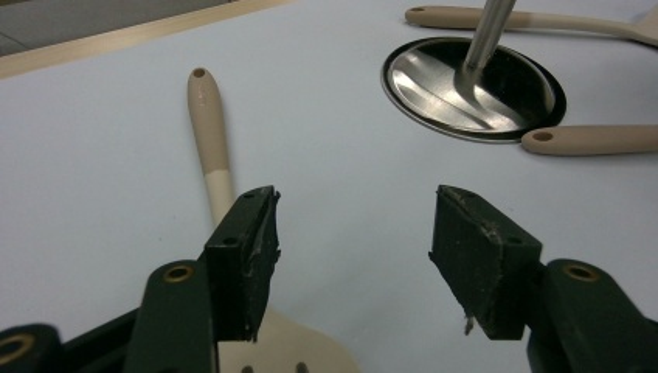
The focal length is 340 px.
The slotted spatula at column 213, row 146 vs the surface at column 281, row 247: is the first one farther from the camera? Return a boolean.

True

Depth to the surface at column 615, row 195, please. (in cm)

20.3 centimeters.

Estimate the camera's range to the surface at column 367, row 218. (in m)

Roughly 0.188 meters.

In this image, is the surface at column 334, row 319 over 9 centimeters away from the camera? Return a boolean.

True

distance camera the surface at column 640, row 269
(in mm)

About 172 millimeters.

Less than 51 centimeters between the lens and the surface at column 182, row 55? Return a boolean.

True

